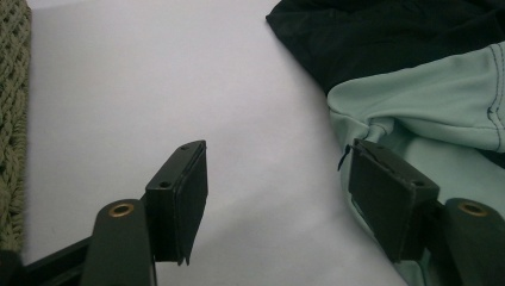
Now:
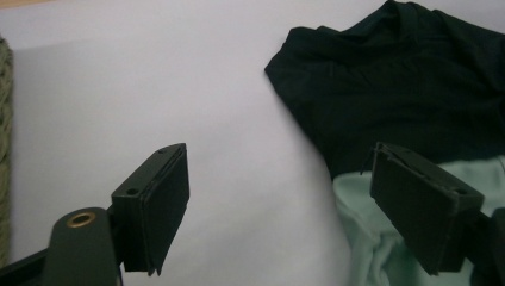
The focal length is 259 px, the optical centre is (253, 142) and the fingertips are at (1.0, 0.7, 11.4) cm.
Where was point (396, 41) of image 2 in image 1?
out of view
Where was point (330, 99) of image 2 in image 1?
[326, 28]
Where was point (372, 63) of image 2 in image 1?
[373, 7]
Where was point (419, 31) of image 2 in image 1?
out of view
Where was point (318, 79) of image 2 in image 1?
[318, 18]
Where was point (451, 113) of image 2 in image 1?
[449, 33]
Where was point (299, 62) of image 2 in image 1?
[300, 9]
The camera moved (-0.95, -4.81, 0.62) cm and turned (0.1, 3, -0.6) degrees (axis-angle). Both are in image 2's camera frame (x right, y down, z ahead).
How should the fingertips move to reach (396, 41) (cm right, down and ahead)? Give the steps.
Match in image 1: out of view, so can't triangulate
Estimated depth ≈ 24.2 cm
Right of the camera ≈ 13.5 cm
Down from the camera ≈ -9.6 cm
From the fingertips = (right, down, depth) - fingertips = (13.5, -9.6, 24.2) - (1.0, 0.7, 11.4) = (12.5, -10.3, 12.8) cm
Between the fingers? no
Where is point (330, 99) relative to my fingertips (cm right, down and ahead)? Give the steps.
Match in image 1: (326, 28)
Lens distortion: small
Without the rotation = (326, 28) rotated by (-0.1, -3, 0.6) degrees = (313, 31)
Disparity in y = 31 - 99 = -68 px
Pixels from centre = 31 - 142 = -111 px
Depth = (focal length × move down - pixels from centre × move ahead) / disparity = (259 × (-4.81) - (-111) × 0.62) / (-68) = (-1245.79 - (-68.82)) / (-68) = -1176.97 / (-68) = 17.3 cm
Right of the camera = (x - centre x) × depth / focal length = (330 - 253) × 17.3 / 259 = 5.1 cm
Down from the camera = (y - centre y) × depth / focal length = (99 - 142) × 17.3 / 259 = -2.9 cm
From the fingertips = (right, down, depth) - fingertips = (5.1, -2.9, 17.3) - (1.0, 0.7, 11.4) = (4.1, -3.6, 5.9) cm
Between the fingers? no
